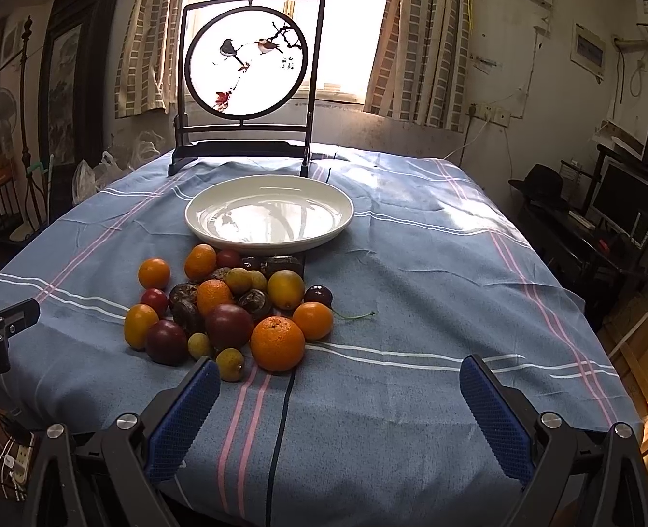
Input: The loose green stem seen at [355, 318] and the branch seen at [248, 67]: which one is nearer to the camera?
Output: loose green stem
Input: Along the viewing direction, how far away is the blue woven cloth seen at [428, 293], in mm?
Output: 315
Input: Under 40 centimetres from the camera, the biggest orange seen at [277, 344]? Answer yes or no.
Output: Yes
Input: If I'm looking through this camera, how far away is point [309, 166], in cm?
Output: 72.5
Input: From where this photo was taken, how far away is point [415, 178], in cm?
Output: 72.0
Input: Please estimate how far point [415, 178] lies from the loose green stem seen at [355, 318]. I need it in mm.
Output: 547
